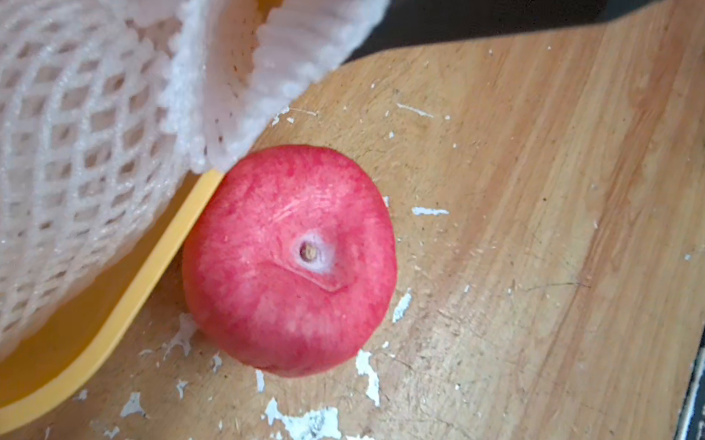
real distance the point at (36,138) to the point at (237,171) (centimetres): 5.8
real distance the point at (268,279) to the point at (500,119) (centimetres): 18.6
real distance the point at (355,286) to the point at (498,368) (centimetres): 11.7
the point at (237,171) depth (centimetres): 14.6
measured depth of the point at (500,119) (centimetres): 28.0
depth reading for the point at (36,138) (centimetres): 11.4
the point at (355,286) depth estimate (centimetres): 15.0
the point at (498,368) distance to camera (centimetres): 23.9
